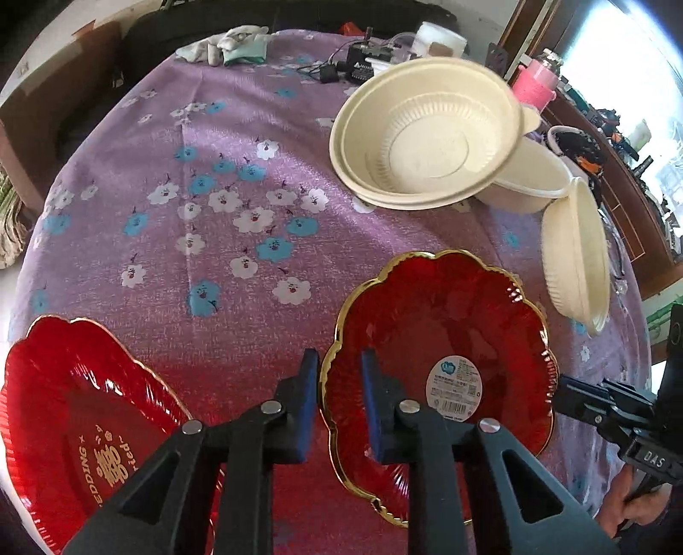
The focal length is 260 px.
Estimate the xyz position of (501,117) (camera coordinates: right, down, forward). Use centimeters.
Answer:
(11.0, -11.6, 12.6)

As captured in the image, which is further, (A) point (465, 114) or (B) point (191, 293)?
(A) point (465, 114)

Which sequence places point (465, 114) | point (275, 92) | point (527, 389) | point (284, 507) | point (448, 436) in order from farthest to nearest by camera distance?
point (275, 92), point (465, 114), point (527, 389), point (284, 507), point (448, 436)

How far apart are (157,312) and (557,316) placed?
322 mm

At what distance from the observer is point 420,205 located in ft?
0.468

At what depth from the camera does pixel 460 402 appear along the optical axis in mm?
139

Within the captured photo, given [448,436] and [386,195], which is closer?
[448,436]

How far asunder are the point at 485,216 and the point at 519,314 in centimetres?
10.4

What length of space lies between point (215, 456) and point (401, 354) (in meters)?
0.112

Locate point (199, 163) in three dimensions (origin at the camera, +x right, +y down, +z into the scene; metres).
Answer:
(-0.118, -0.104, 0.179)

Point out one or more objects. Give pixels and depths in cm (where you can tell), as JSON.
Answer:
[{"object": "cream bowl", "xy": [525, 183]}, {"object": "white cup", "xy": [439, 41]}, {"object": "pink cup", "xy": [535, 86]}, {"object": "purple flowered tablecloth", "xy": [239, 213], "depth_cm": 16.7}, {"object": "gold-rimmed red plate", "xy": [439, 371], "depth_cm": 14.5}]

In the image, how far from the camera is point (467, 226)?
0.198 m

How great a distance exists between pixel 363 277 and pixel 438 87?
175 millimetres

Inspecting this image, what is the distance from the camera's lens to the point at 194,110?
20.9 cm

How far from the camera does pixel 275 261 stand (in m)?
0.158

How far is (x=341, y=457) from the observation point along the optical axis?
9.6 centimetres

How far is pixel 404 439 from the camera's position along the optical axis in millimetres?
67

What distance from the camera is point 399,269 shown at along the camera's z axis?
0.139m
